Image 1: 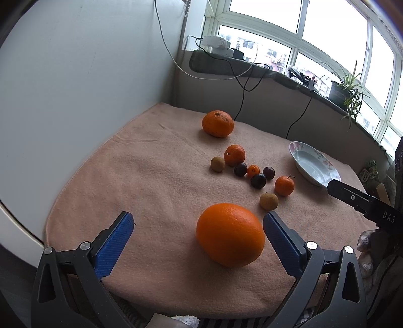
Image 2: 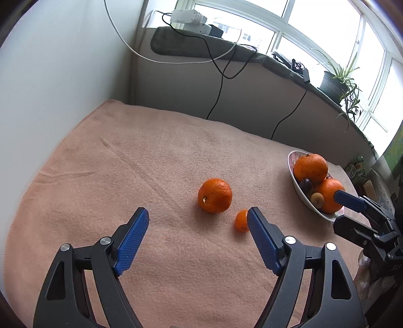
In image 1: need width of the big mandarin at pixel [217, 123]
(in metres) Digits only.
0.074
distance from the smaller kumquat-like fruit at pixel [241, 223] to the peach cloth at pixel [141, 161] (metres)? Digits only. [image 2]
0.151
